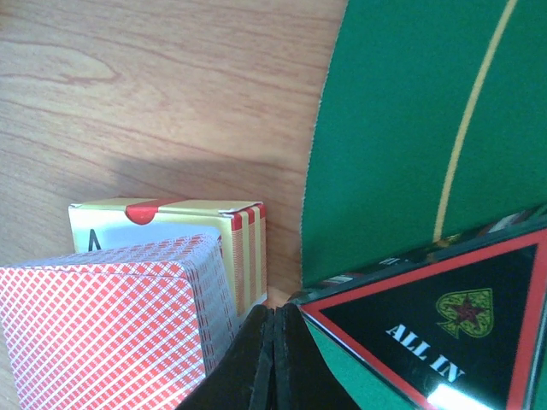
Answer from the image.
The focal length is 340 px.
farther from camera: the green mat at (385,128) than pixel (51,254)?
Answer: no
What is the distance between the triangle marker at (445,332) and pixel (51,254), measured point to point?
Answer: 0.162 m
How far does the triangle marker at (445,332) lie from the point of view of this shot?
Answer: 0.078 m
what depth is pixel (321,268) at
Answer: 0.099 m
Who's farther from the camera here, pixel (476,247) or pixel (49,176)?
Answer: pixel (49,176)
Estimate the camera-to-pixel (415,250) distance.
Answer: 0.086 m
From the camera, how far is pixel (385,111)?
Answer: 0.085 m
